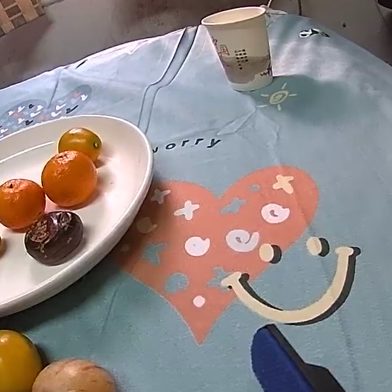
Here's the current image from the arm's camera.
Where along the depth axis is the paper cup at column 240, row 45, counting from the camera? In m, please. I'd estimate 0.360 meters.
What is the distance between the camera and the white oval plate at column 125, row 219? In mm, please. Depth: 220 millimeters.
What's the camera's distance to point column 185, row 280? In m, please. Estimated at 0.213 meters.
